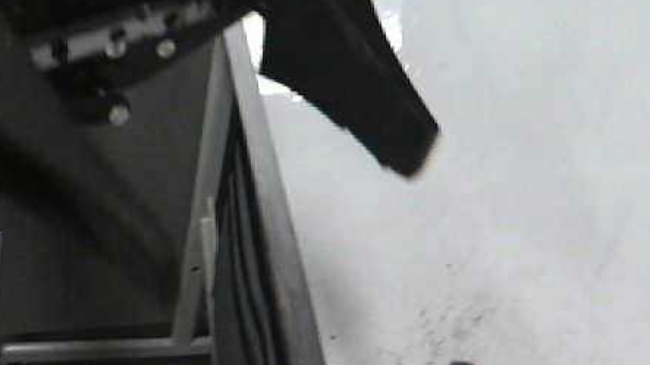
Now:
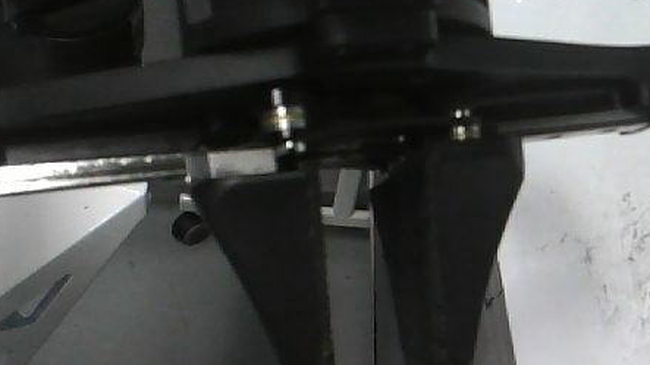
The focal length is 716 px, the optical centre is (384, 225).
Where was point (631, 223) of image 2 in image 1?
[428, 334]
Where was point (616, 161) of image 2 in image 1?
[414, 284]
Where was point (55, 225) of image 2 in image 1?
out of view
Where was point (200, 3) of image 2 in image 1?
moved
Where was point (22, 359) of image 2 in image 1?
out of view
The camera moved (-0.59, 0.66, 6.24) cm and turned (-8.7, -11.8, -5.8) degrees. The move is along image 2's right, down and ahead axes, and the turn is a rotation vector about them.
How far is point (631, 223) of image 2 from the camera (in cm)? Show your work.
Match in image 1: (428, 334)
Lens distortion: small
Corrected for the turn = (428, 334) rotated by (8.7, 11.8, 5.8) degrees = (573, 238)
Disparity in x = 573 − 631 = -58 px
Pixels from centre = 573 − 384 = 189 px
Depth = (focal length × move right − pixels from centre × move ahead) / disparity = (716 × (-0.59) − 189 × 6.24) / (-58) = (-422.44 − 1179.36) / (-58) = -1601.8 / (-58) = 27.6 cm
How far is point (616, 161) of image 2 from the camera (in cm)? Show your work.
Match in image 1: (414, 284)
Lens distortion: small
Corrected for the turn = (414, 284) rotated by (8.7, 11.8, 5.8) degrees = (564, 185)
Disparity in x = 564 − 616 = -52 px
Pixels from centre = 564 − 384 = 180 px
Depth = (focal length × move right − pixels from centre × move ahead) / disparity = (716 × (-0.59) − 180 × 6.24) / (-52) = (-422.44 − 1123.2) / (-52) = -1545.64 / (-52) = 29.7 cm
